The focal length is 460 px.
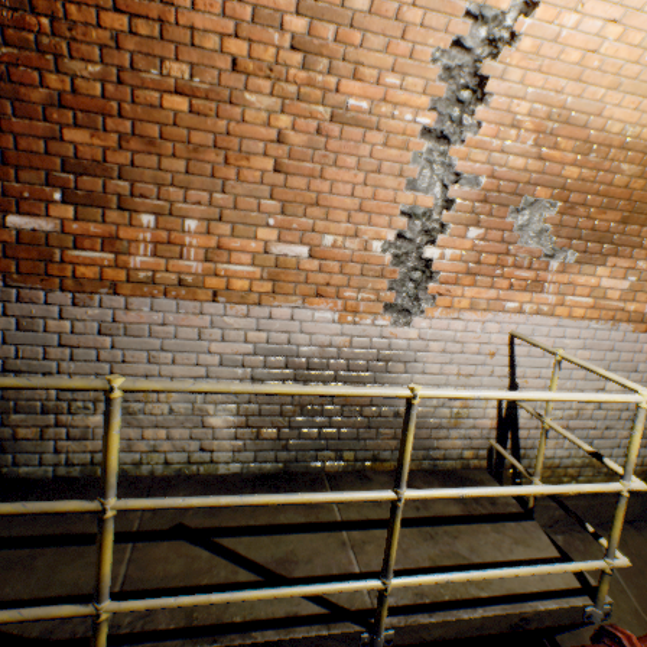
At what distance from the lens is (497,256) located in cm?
352

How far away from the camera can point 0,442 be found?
3.21 meters

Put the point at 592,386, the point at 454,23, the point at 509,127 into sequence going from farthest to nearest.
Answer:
the point at 592,386 > the point at 509,127 > the point at 454,23

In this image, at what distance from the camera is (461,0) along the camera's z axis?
2389 millimetres

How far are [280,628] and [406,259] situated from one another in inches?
92.0

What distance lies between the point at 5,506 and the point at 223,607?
1.15m

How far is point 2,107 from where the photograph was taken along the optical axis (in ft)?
8.51

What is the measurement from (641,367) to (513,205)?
209 centimetres

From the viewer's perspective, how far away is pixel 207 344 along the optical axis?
330 centimetres

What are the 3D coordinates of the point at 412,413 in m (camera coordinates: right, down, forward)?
(0.41, 0.40, 2.13)

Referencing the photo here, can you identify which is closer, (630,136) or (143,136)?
(143,136)

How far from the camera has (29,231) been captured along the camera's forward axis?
2884 millimetres

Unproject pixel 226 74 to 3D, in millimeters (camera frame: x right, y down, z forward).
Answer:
(-567, -1471, 2618)

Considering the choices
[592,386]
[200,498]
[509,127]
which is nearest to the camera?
[200,498]

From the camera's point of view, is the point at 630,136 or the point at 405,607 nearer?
the point at 405,607

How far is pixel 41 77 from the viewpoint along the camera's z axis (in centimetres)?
253

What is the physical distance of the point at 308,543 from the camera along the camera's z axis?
9.68 feet

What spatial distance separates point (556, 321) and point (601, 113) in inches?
65.0

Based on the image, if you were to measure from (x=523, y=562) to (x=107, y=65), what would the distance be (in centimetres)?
384

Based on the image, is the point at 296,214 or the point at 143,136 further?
the point at 296,214

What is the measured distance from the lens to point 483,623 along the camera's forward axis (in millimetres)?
2558

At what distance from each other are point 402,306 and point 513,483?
1.98 m

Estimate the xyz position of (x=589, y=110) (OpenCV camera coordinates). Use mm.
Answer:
(1849, -1480, 2981)
